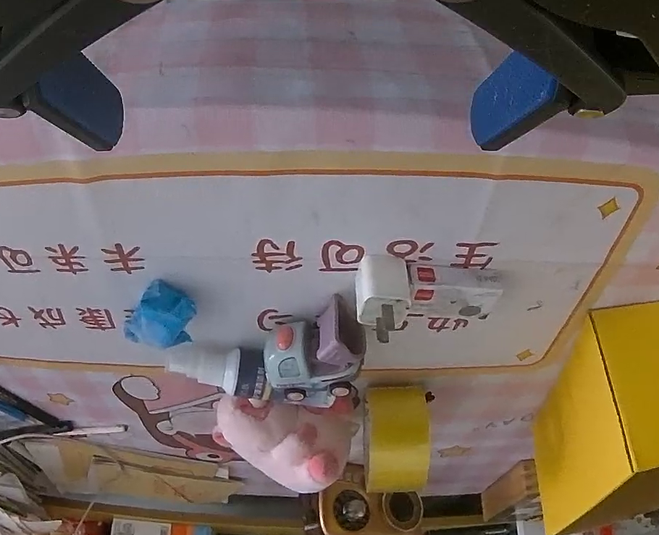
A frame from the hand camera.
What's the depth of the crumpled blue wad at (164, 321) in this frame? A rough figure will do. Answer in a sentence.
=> From the look of it, the crumpled blue wad at (164, 321) is 300 mm from the camera.
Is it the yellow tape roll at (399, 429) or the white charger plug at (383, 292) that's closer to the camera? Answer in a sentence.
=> For the yellow tape roll at (399, 429) versus the white charger plug at (383, 292), closer to the camera is the white charger plug.
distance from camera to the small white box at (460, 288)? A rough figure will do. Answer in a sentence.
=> The small white box at (460, 288) lies at roughly 297 mm from the camera.
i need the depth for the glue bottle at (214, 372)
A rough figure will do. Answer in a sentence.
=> The distance between the lens and the glue bottle at (214, 372) is 349 mm.
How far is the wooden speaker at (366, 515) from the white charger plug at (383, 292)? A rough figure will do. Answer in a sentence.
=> A string stretched from the wooden speaker at (366, 515) to the white charger plug at (383, 292) would measure 349 mm.
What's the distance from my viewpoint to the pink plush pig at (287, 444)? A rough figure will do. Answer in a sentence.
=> The distance between the camera and the pink plush pig at (287, 444) comes out to 370 mm.
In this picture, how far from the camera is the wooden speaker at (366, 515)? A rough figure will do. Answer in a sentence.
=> In this image, the depth of the wooden speaker at (366, 515) is roughly 527 mm.
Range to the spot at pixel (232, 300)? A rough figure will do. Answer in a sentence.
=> In this image, the depth of the spot at pixel (232, 300) is roughly 324 mm.
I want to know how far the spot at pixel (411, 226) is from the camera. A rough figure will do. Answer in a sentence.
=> The distance from the camera to the spot at pixel (411, 226) is 278 mm.
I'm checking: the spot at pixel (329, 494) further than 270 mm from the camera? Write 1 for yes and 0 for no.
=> 1
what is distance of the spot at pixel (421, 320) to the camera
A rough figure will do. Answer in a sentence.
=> Measured from the camera, the spot at pixel (421, 320) is 345 mm away.
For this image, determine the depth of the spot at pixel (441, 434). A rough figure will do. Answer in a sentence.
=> From the lens, the spot at pixel (441, 434) is about 502 mm away.
